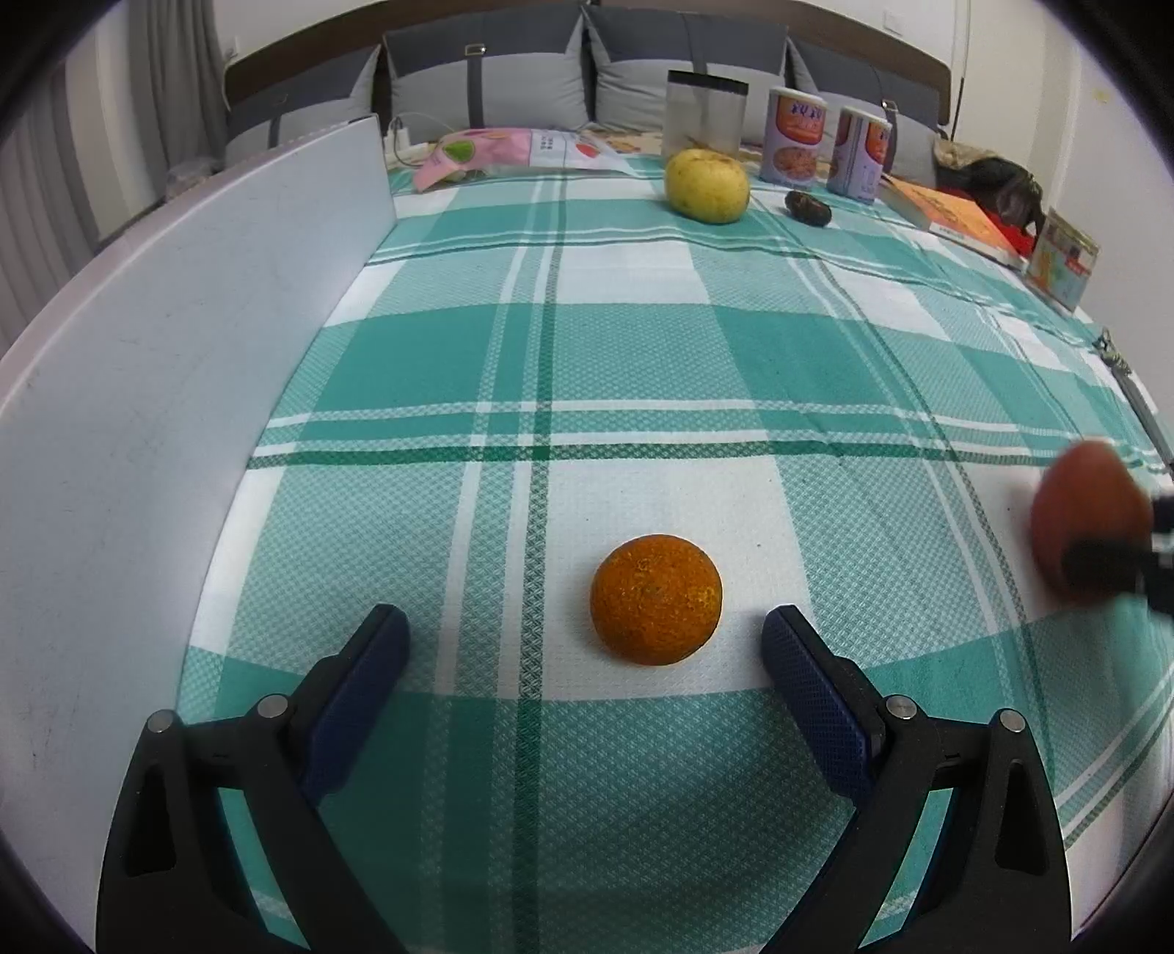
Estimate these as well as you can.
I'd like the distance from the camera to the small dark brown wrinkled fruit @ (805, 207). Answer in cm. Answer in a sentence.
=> The small dark brown wrinkled fruit @ (805, 207) lies at roughly 29.4 centimetres from the camera.
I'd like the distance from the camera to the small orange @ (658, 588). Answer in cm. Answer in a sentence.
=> The small orange @ (658, 588) lies at roughly 9.8 centimetres from the camera.
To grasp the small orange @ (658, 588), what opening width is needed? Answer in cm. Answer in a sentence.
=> The small orange @ (658, 588) measures 3.0 centimetres across.
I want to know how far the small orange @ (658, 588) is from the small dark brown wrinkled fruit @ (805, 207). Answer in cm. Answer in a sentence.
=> From the small orange @ (658, 588) to the small dark brown wrinkled fruit @ (805, 207) it is 36.4 centimetres.
